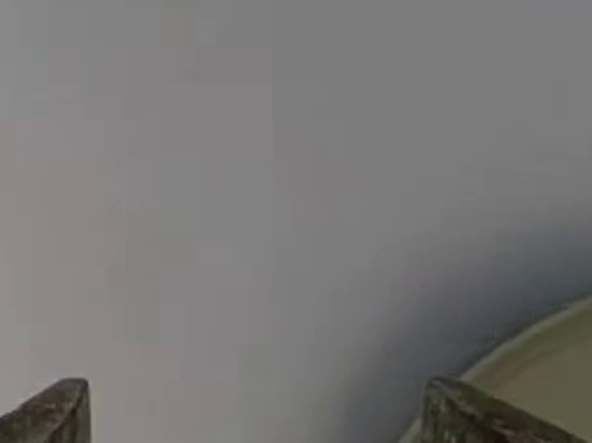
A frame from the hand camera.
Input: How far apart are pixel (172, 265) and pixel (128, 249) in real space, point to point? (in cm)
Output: 1.3 centimetres
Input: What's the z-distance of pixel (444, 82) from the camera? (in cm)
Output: 20.2 centimetres
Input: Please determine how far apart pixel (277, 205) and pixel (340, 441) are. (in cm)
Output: 7.0 centimetres
